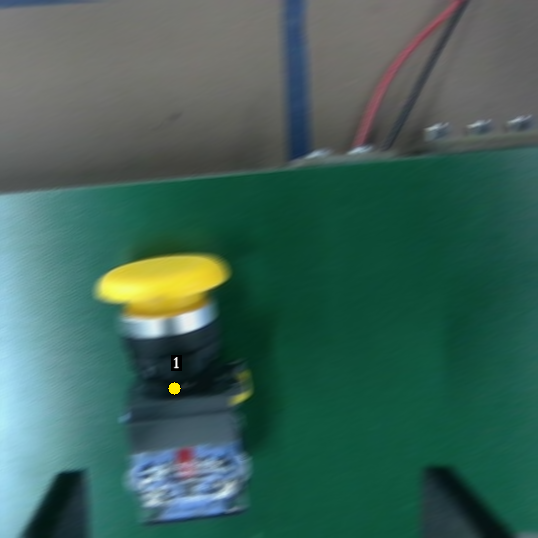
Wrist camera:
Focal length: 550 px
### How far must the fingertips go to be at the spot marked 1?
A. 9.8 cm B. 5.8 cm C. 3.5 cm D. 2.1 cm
C.

